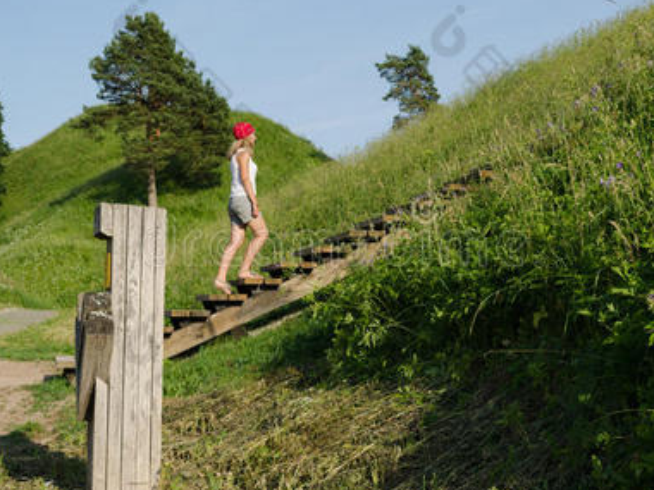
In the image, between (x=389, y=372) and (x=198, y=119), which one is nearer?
(x=389, y=372)

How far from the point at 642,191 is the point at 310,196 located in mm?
12750

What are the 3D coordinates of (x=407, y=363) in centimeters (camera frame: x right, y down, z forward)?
(62, 91, 510)

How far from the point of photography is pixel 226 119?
3268 centimetres

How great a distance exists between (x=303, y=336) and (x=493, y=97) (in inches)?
448

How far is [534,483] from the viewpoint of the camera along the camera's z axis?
329 centimetres

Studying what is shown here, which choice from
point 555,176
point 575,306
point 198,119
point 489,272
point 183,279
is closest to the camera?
point 575,306

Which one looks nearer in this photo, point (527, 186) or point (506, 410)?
point (506, 410)

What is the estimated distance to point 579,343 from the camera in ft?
12.7

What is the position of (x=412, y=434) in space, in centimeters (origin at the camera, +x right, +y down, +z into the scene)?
(55, 121, 424)

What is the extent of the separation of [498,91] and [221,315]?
36.9 ft

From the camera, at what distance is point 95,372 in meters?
4.23

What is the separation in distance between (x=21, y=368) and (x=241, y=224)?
4959 millimetres

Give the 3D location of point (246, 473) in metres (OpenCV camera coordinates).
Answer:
(-0.56, 1.60, 4.67)

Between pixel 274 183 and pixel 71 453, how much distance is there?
25.5 m

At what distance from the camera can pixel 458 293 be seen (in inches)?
191

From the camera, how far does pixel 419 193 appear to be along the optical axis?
463 inches

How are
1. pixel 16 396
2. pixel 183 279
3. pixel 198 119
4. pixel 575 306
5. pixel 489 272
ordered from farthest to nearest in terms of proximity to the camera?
pixel 198 119, pixel 183 279, pixel 16 396, pixel 489 272, pixel 575 306

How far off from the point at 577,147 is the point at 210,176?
27.8m

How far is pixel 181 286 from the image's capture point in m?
13.3

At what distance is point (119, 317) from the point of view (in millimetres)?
4311

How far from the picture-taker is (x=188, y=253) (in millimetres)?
17508
